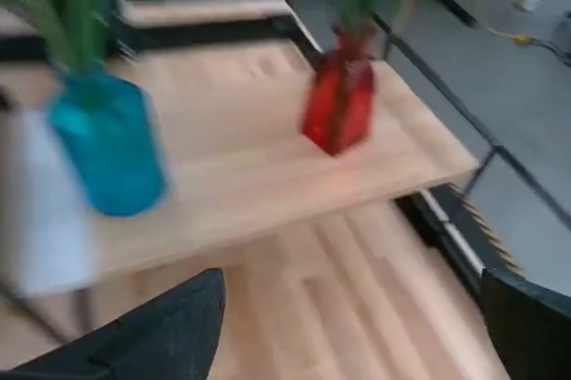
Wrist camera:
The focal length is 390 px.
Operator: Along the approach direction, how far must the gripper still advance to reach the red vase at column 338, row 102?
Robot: 25 centimeters.
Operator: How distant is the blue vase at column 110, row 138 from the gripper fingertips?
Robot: 21 centimeters.
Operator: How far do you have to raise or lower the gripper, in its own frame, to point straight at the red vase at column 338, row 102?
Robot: Up by 3 centimeters.
